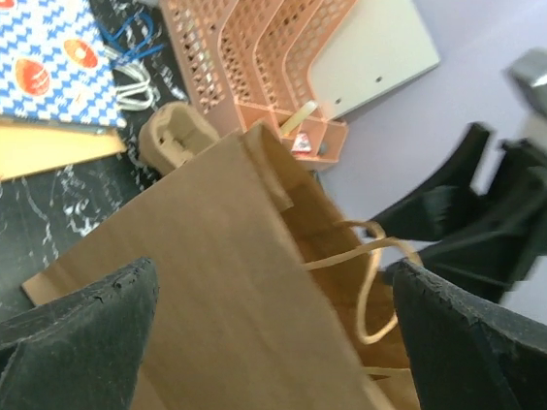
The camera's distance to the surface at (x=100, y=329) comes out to 10.1 cm.
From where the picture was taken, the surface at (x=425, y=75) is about 78.8 cm away.
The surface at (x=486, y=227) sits 25.9 cm from the camera.
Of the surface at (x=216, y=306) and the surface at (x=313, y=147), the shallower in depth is the surface at (x=216, y=306).
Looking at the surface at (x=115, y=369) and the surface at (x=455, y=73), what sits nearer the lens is the surface at (x=115, y=369).
